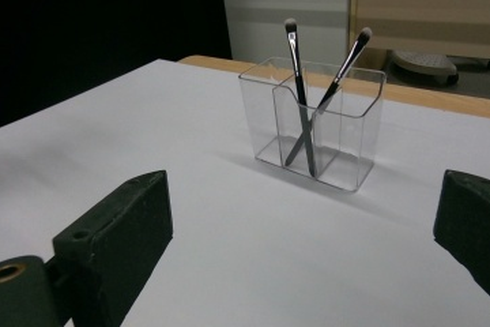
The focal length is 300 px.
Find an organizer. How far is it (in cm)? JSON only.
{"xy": [345, 123], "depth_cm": 24.3}
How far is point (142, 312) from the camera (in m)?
0.22
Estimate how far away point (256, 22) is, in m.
1.68
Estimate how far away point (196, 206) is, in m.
0.30
